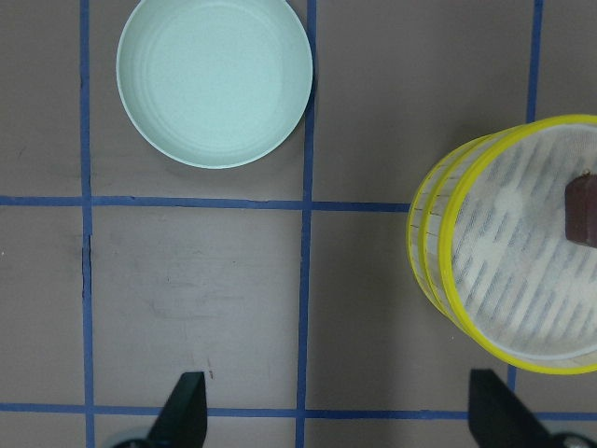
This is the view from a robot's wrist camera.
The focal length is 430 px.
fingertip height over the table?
I'd estimate 12.7 in.
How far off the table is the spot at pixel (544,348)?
Its height is 3.6 in.
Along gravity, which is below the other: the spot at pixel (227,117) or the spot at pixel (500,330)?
It's the spot at pixel (227,117).
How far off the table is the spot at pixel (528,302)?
Its height is 3.5 in.
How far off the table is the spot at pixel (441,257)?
It's 4.7 in up.
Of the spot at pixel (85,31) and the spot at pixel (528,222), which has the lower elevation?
The spot at pixel (85,31) is lower.
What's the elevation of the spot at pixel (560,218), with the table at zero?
Its height is 3.4 in.
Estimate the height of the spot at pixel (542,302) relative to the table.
Its height is 3.4 in.
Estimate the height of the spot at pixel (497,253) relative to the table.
Its height is 3.4 in.
